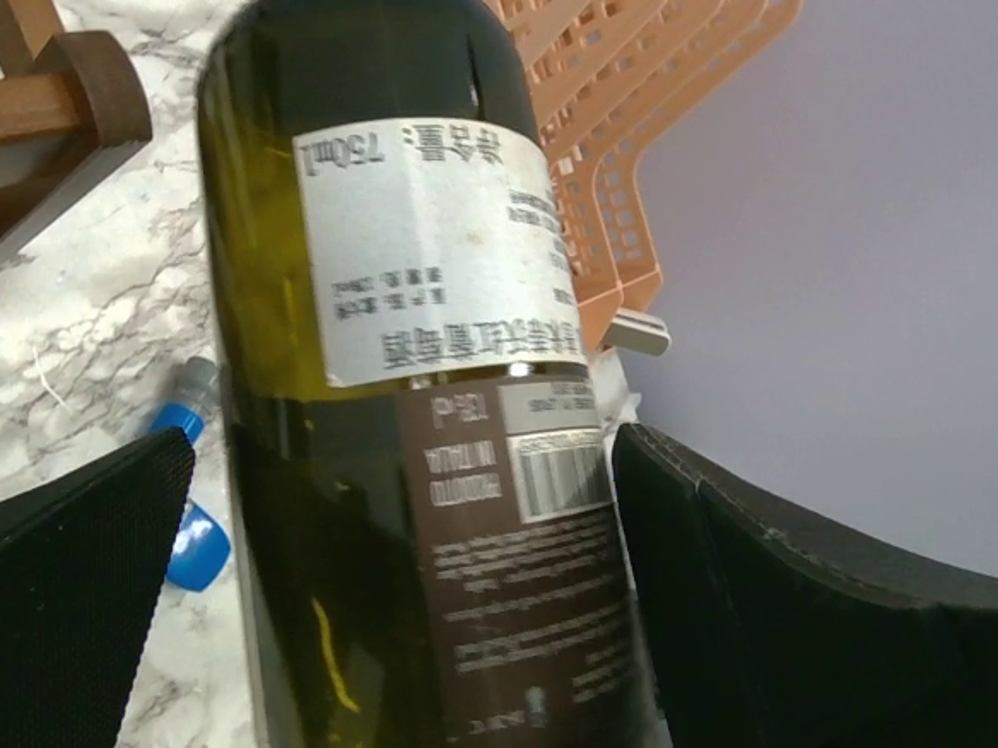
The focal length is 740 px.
Which of the blue cap near (200,543) or the wine bottle near (436,595) would come nearer the other if slid leftward in the camera's view?
(1) the blue cap
(2) the wine bottle
=> (2) the wine bottle
After exchanging the positions of the wine bottle near (436,595) and the blue cap near (200,543), would the camera see the blue cap near (200,543) as the nearer of the two?
(1) yes
(2) no
=> (1) yes
Scanning the picture left to right like English text, which would you reach first, the blue cap near (200,543) or the wine bottle near (436,595)?
(1) the wine bottle
(2) the blue cap
=> (2) the blue cap
